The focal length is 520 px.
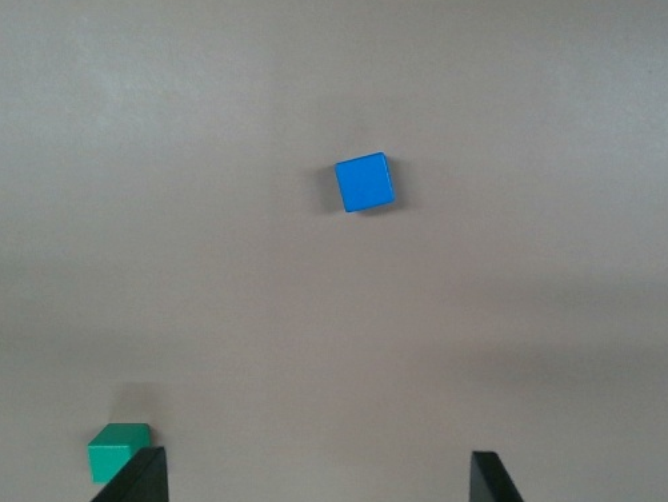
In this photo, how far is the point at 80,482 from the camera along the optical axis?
0.64 m

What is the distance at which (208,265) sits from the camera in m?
0.58

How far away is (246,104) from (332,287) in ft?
0.71

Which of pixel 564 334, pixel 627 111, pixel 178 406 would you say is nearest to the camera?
pixel 627 111

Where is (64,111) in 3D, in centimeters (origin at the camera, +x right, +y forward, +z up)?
(-28.3, 56.0, 14.6)

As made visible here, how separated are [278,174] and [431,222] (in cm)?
17.3

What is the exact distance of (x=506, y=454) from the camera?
0.60 metres

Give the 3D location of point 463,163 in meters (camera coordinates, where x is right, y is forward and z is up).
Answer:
(0.138, 0.549, 0.093)

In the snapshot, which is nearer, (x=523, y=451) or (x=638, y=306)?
(x=638, y=306)

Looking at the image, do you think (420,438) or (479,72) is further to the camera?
(420,438)

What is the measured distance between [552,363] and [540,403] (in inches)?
2.03

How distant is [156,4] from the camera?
0.54m

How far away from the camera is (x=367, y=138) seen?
55.0 centimetres

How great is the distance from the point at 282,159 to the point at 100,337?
29.4cm

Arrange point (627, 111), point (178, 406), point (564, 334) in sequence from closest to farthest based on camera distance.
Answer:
point (627, 111)
point (564, 334)
point (178, 406)

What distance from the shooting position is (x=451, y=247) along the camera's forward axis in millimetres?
565

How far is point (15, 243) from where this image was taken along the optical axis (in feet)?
1.93

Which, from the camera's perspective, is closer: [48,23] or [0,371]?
[48,23]

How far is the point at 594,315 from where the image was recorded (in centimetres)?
56.9

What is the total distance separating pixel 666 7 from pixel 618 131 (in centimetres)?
12.6

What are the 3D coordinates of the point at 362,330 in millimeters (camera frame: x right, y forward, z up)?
(32, 586, -91)

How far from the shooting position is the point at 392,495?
62.2 centimetres

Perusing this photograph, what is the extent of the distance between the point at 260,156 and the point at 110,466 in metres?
0.38
